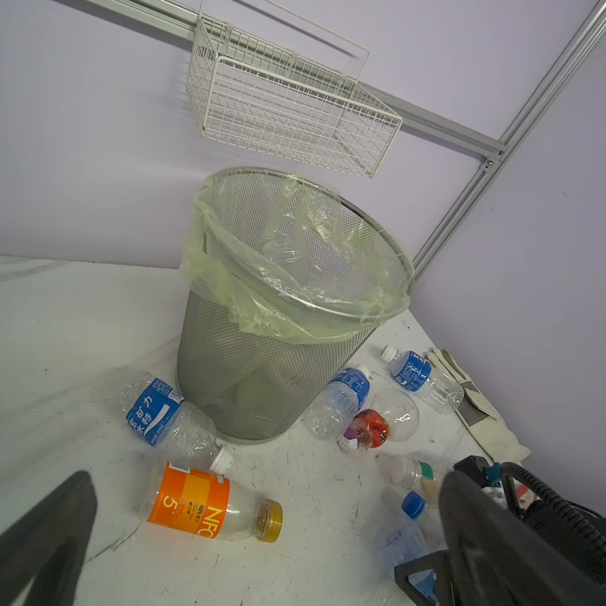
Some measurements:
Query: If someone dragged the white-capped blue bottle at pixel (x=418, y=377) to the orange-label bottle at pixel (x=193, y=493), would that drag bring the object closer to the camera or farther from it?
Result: closer
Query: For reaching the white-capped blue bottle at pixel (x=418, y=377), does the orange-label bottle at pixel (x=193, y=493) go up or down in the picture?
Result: up
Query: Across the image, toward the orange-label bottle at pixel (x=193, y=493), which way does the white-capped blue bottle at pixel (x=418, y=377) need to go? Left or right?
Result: left
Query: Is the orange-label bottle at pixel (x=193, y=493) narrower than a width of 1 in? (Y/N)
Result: N
